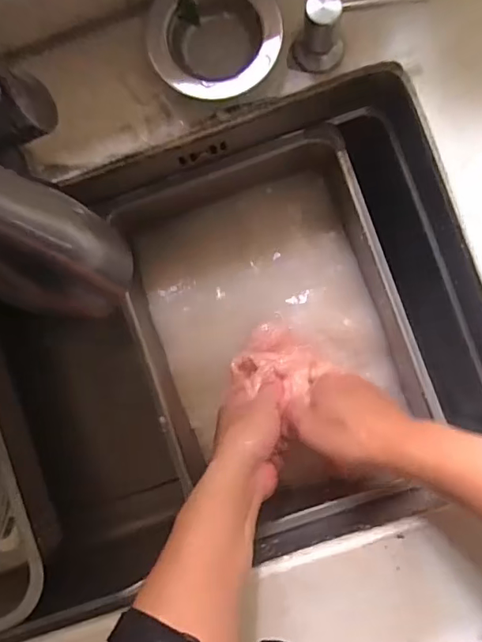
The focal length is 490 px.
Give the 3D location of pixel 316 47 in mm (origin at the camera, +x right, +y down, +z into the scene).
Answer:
(62, -223, 401)

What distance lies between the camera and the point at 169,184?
1.622 feet

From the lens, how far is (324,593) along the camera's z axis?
391 millimetres

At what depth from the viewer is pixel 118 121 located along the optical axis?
43.4cm

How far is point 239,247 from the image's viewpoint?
531mm

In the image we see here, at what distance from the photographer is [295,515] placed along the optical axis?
45.9cm

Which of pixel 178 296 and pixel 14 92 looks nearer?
pixel 14 92

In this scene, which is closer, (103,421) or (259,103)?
(259,103)

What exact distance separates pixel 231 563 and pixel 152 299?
0.292 metres

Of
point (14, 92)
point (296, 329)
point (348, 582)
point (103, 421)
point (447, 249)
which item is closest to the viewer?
point (14, 92)

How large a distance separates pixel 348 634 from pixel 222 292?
0.335 metres

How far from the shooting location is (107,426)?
694mm

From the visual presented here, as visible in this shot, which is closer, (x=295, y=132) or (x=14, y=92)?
(x=14, y=92)

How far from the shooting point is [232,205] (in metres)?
0.525

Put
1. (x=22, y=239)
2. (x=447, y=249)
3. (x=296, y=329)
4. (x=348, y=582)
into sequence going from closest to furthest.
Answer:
1. (x=22, y=239)
2. (x=348, y=582)
3. (x=447, y=249)
4. (x=296, y=329)

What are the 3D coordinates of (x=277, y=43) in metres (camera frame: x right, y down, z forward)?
(0.030, -0.224, 0.397)

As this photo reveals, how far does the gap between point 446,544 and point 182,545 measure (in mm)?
214

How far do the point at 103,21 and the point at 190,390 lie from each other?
359mm

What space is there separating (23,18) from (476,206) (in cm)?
39.8

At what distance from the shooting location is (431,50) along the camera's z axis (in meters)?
0.408

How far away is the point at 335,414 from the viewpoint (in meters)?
0.391

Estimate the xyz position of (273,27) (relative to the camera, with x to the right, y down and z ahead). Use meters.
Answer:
(0.026, -0.237, 0.397)

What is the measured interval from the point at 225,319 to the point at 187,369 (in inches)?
2.68
